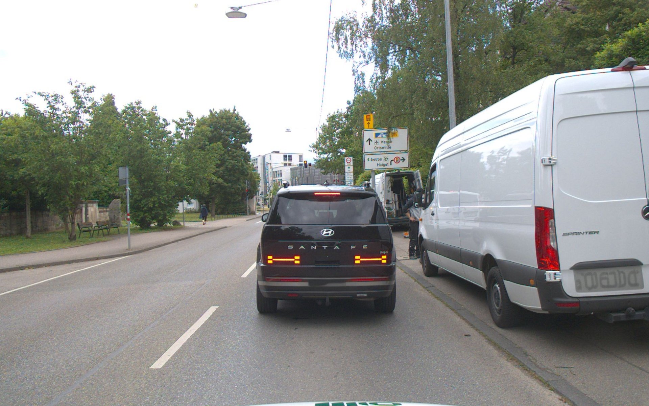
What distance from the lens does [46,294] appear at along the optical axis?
10.2 metres

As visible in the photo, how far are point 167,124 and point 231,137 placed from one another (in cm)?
2594

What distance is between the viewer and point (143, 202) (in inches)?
1292

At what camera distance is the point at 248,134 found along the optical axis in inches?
2392

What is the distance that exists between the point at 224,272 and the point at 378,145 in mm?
13539

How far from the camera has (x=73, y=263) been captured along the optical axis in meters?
16.8

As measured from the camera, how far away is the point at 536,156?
5.39 meters

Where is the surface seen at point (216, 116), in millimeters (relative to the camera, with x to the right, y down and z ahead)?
(-12611, -8826, 60719)

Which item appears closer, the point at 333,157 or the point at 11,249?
the point at 11,249

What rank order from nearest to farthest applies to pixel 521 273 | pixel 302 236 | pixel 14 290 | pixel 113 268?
1. pixel 521 273
2. pixel 302 236
3. pixel 14 290
4. pixel 113 268

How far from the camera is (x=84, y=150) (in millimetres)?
22786

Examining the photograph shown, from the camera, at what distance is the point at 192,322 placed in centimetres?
685

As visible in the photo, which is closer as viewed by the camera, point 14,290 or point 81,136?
point 14,290

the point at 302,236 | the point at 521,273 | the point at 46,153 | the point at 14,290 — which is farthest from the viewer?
the point at 46,153

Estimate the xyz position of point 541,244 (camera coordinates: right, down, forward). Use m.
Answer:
(2.04, 0.41, 5.27)

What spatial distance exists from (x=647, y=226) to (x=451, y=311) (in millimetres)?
3103

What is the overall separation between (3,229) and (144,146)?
8396 mm

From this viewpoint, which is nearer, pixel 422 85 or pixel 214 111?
pixel 422 85

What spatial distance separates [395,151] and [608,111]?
746 inches

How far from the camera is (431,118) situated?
21.1 metres

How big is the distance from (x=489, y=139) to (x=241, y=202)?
68.5 m

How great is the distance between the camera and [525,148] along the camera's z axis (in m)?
5.66

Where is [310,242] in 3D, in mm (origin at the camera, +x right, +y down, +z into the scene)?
(-238, 488, 6594)
